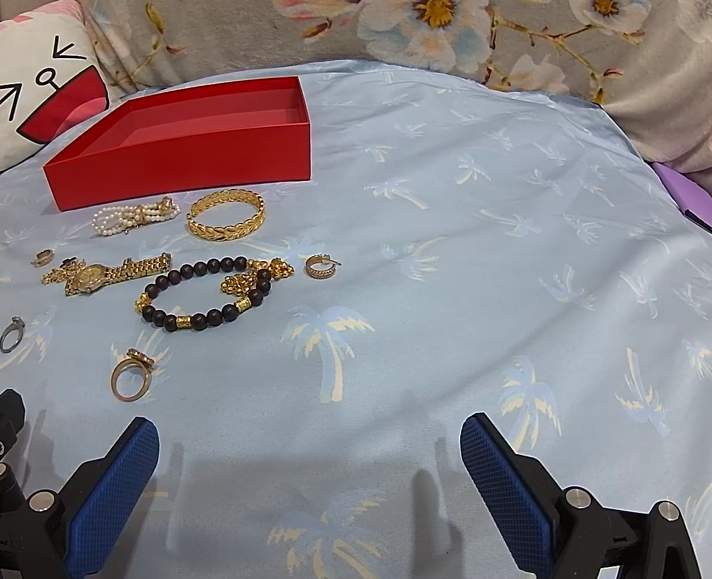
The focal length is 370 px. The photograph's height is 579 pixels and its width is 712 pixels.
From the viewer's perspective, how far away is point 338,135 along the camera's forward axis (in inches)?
15.41

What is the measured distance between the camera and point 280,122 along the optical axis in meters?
0.43

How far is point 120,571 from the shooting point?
0.08 m

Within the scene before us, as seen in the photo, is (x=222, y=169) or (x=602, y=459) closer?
(x=602, y=459)

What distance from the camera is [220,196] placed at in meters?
0.27

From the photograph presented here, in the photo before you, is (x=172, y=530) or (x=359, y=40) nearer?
(x=172, y=530)

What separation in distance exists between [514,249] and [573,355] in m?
0.09

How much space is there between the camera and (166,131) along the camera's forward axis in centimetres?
41.7

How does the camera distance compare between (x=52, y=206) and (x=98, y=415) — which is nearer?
(x=98, y=415)

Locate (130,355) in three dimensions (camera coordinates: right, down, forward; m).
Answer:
(-0.108, 0.031, 0.155)

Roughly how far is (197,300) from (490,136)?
370mm

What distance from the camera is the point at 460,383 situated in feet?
0.52

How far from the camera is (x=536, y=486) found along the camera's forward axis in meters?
0.07

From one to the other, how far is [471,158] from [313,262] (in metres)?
0.23

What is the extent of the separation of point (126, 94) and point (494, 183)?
70.2 cm

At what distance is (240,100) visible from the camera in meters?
0.45

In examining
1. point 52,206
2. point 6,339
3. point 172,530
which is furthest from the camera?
point 52,206

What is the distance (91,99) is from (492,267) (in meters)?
0.66

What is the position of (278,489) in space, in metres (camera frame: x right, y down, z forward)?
(-0.026, 0.071, 0.119)

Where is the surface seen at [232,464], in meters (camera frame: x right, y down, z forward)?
(-0.045, 0.065, 0.124)

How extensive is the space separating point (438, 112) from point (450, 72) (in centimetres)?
20.4

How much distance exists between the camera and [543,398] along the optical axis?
153 mm

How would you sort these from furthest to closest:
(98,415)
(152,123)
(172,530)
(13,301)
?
(152,123)
(13,301)
(98,415)
(172,530)
